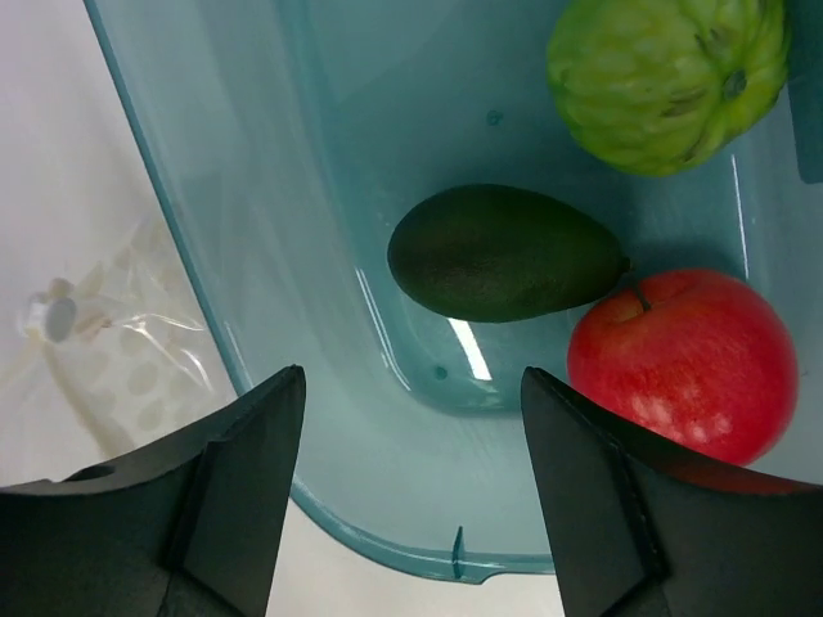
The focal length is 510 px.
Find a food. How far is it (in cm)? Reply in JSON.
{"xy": [659, 82], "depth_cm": 14.8}
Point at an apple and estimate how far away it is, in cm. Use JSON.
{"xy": [684, 354], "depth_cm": 16.8}
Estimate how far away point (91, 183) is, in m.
0.321
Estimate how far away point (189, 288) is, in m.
0.320
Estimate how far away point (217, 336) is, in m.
0.323
